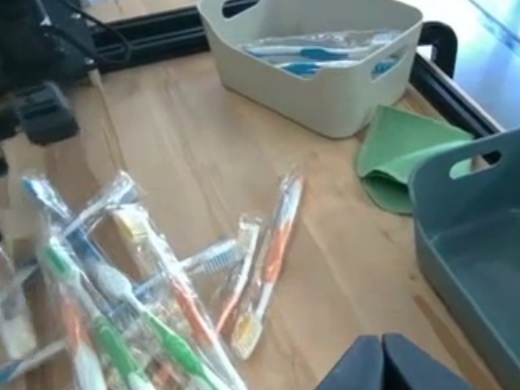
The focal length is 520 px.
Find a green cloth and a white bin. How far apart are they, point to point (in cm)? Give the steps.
Green cloth: pixel (408, 136), depth ≈ 47.9 cm
White bin: pixel (308, 5), depth ≈ 56.3 cm
Gap in the image plane ≈ 19.1 cm
Depth gap = 56.3 - 47.9 = 8.4 cm
Total distance = sqrt(gap in the image plane^2 + depth gap^2) = sqrt(19.1^2 + 8.4^2) = 20.9 cm
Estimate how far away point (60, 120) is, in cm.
34.8
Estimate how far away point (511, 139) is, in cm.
38.2
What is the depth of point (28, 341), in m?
0.350
